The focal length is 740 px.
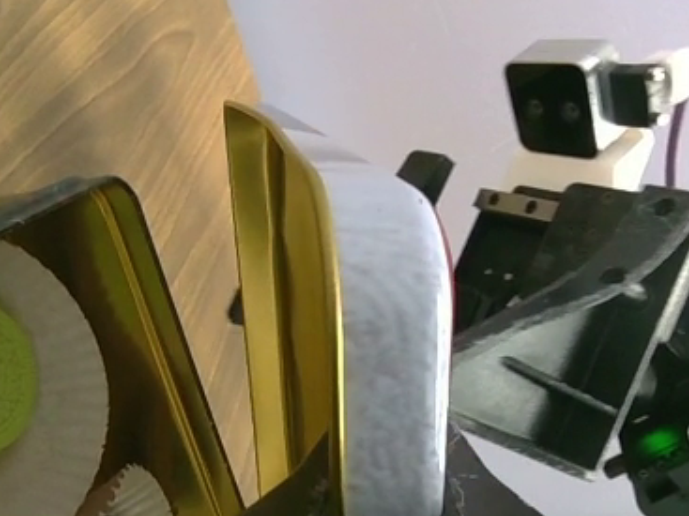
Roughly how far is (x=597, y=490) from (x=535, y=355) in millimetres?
708

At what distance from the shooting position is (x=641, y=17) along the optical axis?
55.7 cm

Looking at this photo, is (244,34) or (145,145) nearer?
(145,145)

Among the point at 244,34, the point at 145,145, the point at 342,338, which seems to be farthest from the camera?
the point at 244,34

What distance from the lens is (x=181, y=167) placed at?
40.6cm

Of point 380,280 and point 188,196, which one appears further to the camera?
point 188,196

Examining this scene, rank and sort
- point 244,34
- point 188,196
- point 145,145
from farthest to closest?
point 244,34 > point 188,196 > point 145,145

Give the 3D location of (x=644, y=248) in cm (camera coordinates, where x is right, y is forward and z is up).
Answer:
(10.1, 24.1, 0.4)

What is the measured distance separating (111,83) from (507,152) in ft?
1.208

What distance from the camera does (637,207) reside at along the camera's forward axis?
0.869 ft

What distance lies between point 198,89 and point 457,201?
0.279m

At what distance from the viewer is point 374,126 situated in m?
0.626

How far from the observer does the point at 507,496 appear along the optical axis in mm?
94

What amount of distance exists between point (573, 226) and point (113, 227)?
0.170 metres

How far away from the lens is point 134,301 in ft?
0.830

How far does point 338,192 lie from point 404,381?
0.99 inches

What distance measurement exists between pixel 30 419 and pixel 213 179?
238 mm

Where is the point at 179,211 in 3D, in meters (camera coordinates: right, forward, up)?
(-0.085, 0.393, 0.024)

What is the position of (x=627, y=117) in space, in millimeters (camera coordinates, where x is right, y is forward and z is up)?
(116, 298, 58)

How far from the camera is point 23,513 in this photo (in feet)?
0.693

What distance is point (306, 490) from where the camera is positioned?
0.097 metres

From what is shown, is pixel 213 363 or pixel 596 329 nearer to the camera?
pixel 596 329

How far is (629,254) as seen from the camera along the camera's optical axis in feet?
0.796
